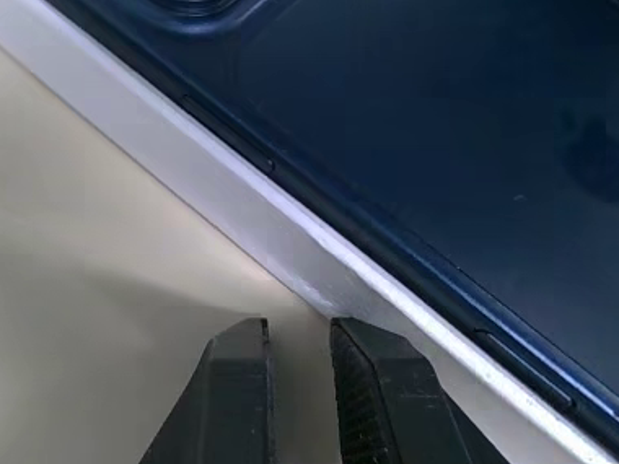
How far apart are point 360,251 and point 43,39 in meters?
0.060

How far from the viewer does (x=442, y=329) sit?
0.090m

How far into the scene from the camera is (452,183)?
0.098 m

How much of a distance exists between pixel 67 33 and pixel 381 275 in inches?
2.31

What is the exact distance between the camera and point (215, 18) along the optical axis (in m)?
0.098

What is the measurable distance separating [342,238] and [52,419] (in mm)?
49

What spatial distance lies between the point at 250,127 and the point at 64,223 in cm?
3.5

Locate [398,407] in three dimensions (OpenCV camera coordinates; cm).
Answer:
(1.0, 1.9, 7.0)

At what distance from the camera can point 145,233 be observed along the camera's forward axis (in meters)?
0.105

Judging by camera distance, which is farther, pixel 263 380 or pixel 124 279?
pixel 124 279

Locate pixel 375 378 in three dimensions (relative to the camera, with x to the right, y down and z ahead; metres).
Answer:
(0.008, 0.017, 0.075)

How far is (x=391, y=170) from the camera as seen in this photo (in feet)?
0.313

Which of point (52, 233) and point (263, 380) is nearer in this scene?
point (263, 380)

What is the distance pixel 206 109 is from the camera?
3.68 inches

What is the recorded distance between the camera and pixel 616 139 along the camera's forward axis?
112mm

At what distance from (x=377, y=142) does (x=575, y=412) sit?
4.6cm

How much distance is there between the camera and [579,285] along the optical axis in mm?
96

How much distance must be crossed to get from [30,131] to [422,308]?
0.233 ft

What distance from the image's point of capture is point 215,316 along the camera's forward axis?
0.102 meters

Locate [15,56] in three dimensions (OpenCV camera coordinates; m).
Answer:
(-0.051, -0.031, 0.109)
